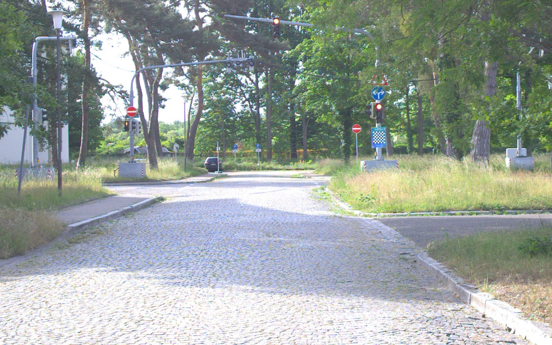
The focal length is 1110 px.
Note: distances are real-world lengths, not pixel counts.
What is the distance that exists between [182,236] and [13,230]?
3303 millimetres

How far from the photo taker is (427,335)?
8966 millimetres

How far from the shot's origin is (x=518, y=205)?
88.4ft

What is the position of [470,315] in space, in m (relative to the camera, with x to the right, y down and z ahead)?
(1.90, 1.39, 10.84)

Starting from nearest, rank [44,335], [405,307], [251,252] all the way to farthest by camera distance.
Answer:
[44,335] < [405,307] < [251,252]

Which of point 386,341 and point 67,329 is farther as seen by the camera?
point 67,329

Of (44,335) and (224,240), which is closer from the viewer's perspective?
(44,335)

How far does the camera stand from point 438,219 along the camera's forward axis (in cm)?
2474

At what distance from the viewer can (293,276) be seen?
13715mm

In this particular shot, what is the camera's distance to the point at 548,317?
935 cm

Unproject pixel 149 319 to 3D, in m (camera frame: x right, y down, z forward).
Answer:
(-1.15, 1.33, 10.08)

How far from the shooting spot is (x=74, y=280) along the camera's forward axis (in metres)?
13.6

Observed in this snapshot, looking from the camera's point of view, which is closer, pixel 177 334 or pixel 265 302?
pixel 177 334

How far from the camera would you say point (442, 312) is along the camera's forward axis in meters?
11.0

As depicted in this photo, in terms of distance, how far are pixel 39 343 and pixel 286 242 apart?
9.78m

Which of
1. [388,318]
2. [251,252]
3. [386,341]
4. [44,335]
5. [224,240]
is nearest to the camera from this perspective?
[386,341]

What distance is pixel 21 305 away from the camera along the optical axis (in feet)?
37.8

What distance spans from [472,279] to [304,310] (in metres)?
2.86

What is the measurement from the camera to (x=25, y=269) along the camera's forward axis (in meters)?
16.0

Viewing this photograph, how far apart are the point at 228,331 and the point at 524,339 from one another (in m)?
2.49

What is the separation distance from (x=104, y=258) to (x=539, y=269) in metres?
7.10

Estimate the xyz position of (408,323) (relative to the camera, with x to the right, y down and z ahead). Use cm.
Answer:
(117, 132, 979)

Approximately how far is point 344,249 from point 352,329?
7889 millimetres
